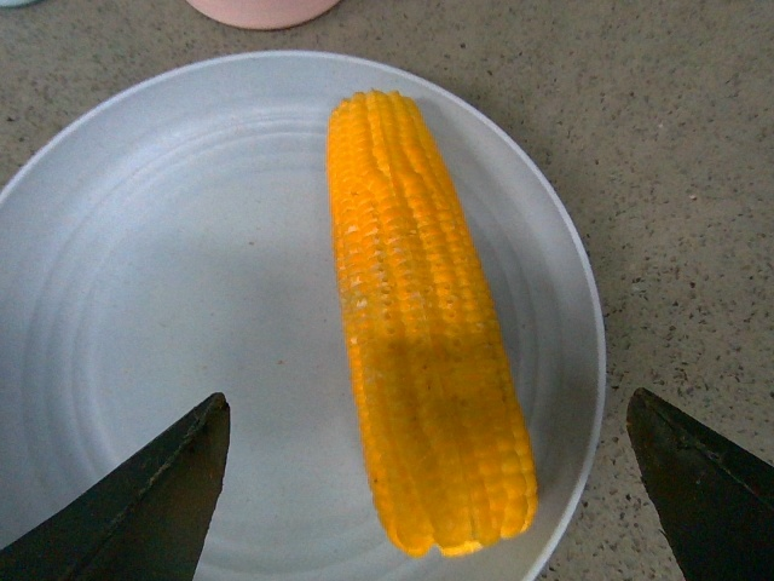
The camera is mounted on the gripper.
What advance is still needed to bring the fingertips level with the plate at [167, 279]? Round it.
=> 9 cm.
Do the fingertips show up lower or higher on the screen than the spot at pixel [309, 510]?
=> The fingertips are higher in the image.
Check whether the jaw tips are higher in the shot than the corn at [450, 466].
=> Yes.
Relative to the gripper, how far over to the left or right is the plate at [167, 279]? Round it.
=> About 9 cm left.
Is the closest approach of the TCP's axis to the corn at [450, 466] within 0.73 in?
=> no
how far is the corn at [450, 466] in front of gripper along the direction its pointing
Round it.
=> 1 cm forward.
